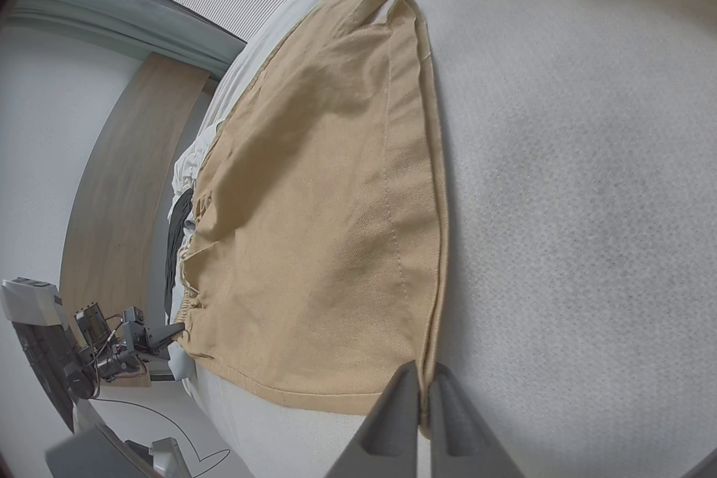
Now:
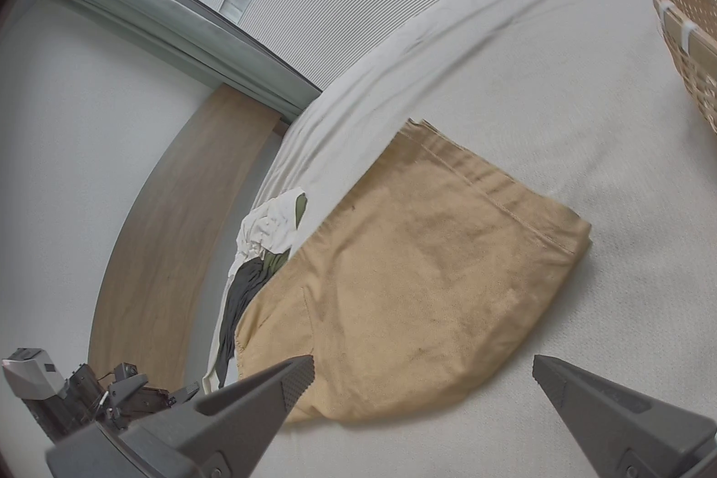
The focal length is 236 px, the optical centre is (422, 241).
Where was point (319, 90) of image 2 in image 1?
[245, 42]
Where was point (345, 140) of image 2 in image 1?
[256, 66]
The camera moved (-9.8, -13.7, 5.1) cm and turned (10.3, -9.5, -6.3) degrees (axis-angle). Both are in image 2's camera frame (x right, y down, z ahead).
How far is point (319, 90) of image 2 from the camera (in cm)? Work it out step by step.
In image 1: (245, 42)
Lens distortion: too large to triangulate
Depth by eye ≈ 106.9 cm
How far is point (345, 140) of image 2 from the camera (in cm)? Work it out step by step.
In image 1: (256, 66)
Lens distortion: too large to triangulate
Depth by eye ≈ 44.5 cm
